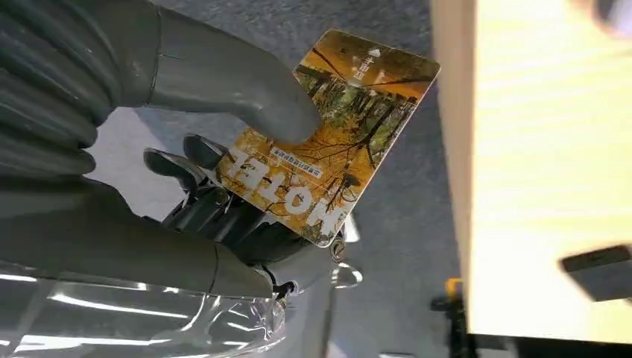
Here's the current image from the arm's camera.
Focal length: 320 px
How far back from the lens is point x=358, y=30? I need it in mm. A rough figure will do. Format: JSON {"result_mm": 801}
